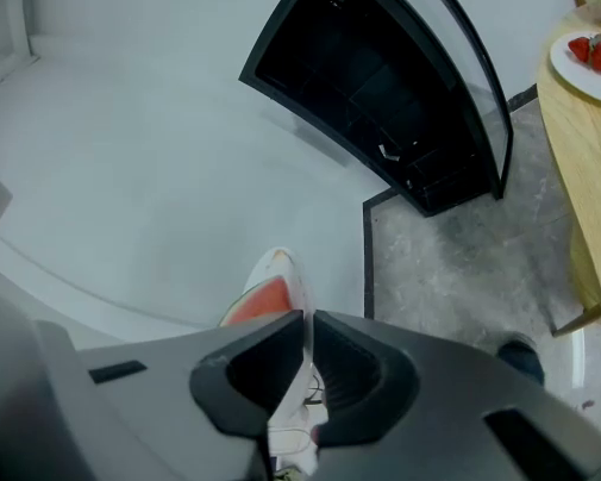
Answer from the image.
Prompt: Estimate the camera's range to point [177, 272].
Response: Around 21.1 in

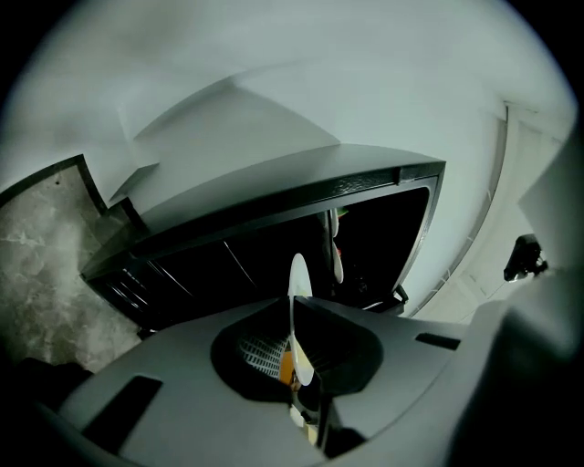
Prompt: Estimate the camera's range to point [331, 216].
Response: Around 9.9 in

